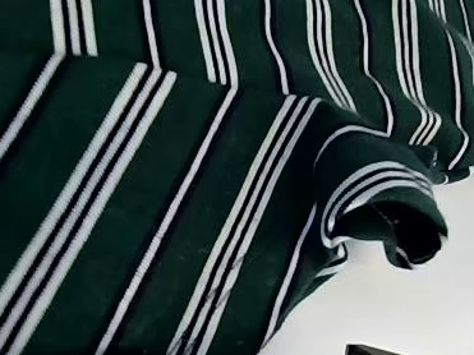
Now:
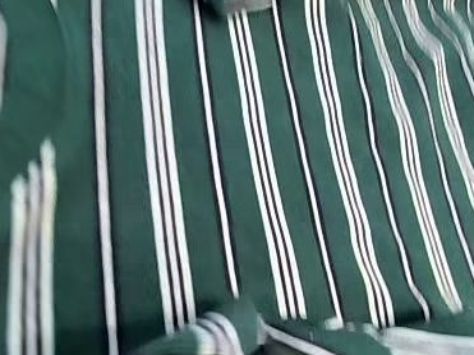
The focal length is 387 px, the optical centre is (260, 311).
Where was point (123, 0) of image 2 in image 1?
out of view
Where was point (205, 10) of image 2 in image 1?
out of view
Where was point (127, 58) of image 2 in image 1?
out of view
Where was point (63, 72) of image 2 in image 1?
out of view
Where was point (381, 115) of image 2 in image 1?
out of view
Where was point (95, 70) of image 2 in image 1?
out of view
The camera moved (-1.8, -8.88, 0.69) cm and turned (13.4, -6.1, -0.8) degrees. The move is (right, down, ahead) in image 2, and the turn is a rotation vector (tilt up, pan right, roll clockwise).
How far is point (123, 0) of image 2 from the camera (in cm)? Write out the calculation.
In image 1: out of view, so can't triangulate
Estimated depth: about 13.9 cm
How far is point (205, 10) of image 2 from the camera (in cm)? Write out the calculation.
In image 1: out of view, so can't triangulate
Estimated depth: about 15.0 cm
